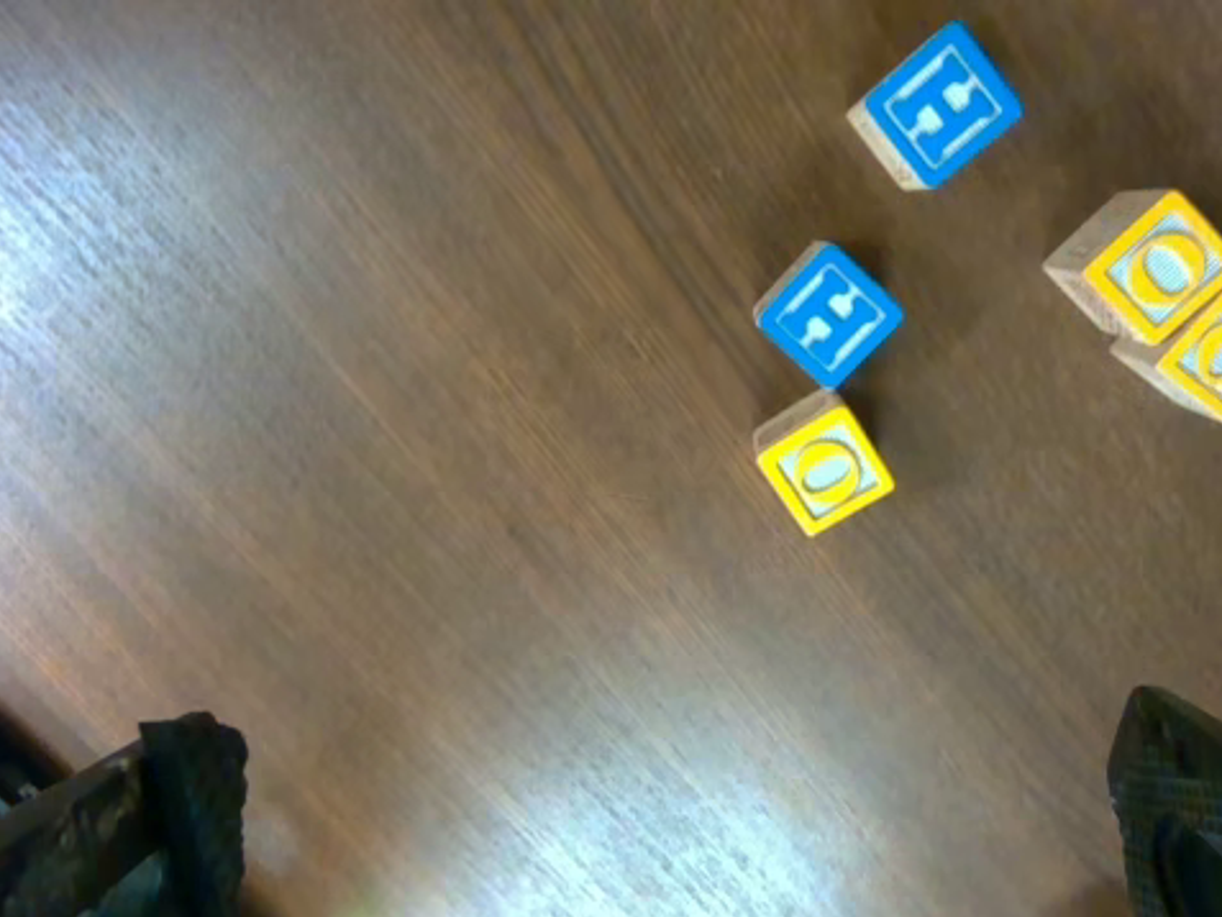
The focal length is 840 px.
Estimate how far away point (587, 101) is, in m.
0.252
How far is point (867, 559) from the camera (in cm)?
28.5
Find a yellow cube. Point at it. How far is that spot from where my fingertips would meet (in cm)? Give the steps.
Where the fingertips would meet: at (644, 757), depth ≈ 9.5 cm
Yellow cube: at (818, 459), depth ≈ 24.5 cm
Forward = object depth - fingertip depth = 24.5 - 9.5 = 15.0 cm
Right of the fingertips ≈ 5.0 cm
Down from the fingertips ≈ -3.5 cm
Straight-line distance = sqrt(forward^2 + right^2 + down^2) = sqrt(15.0^2 + 5.0^2 + (-3.5)^2) = 16.2 cm
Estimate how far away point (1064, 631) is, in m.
0.287
